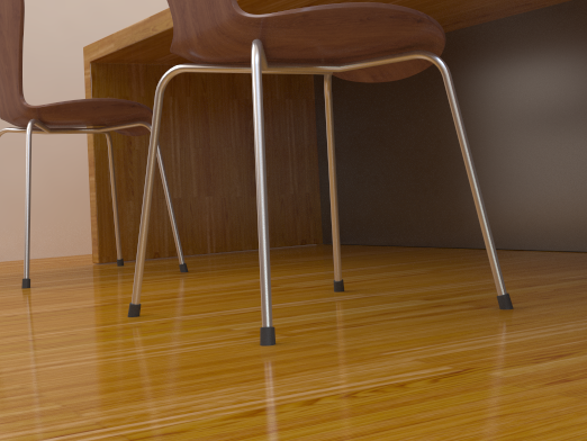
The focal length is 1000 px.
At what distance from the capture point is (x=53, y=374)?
103 cm

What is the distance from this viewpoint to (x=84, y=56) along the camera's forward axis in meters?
2.78

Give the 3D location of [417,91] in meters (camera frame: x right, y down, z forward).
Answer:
(0.34, -0.35, 2.66)

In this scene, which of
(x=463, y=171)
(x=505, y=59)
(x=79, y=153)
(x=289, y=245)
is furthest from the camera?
(x=79, y=153)

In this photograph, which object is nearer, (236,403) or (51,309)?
(236,403)

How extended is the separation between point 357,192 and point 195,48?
1.61 metres

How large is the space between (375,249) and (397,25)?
150cm

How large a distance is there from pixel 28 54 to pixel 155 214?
810 mm

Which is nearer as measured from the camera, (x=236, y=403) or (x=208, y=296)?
(x=236, y=403)

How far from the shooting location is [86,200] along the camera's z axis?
11.0ft

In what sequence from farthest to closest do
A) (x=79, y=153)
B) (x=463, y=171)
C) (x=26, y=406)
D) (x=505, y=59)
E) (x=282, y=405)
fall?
(x=79, y=153) > (x=463, y=171) > (x=505, y=59) > (x=26, y=406) > (x=282, y=405)

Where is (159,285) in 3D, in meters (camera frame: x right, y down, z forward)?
(-0.27, 0.13, 2.00)

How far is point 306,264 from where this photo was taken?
231 cm

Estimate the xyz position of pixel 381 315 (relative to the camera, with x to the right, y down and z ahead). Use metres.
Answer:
(0.12, 0.13, 1.33)

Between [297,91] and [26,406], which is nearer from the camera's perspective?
[26,406]

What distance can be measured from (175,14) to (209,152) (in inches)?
61.2

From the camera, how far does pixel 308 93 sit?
10.2ft

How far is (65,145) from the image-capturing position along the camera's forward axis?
3.31 meters

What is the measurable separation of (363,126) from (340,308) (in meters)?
1.52

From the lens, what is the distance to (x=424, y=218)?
105 inches

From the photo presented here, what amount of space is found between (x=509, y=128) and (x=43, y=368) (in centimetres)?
156

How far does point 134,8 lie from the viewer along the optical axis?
3432 millimetres

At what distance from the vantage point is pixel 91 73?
2755 millimetres
